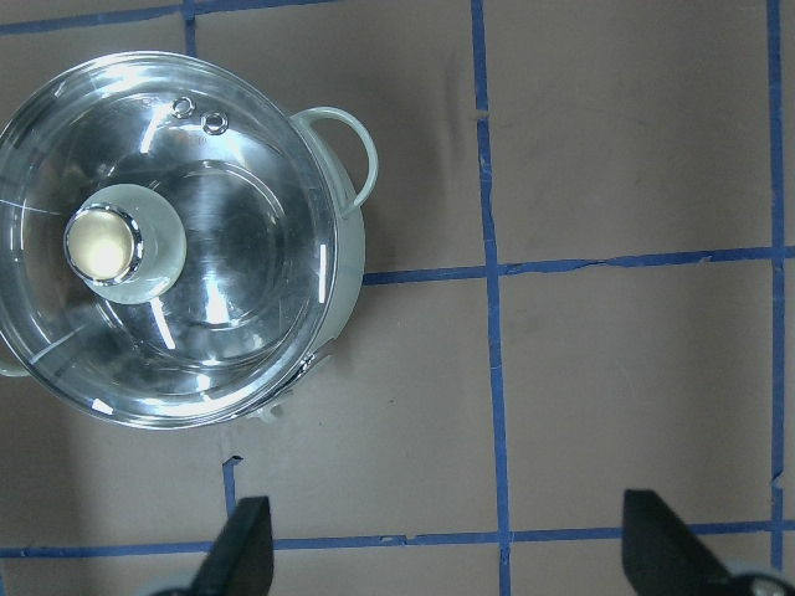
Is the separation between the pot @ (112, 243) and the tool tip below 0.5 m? yes
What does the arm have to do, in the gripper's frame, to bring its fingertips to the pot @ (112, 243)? 0.164 m left / 0.070 m up / 0.152 m forward
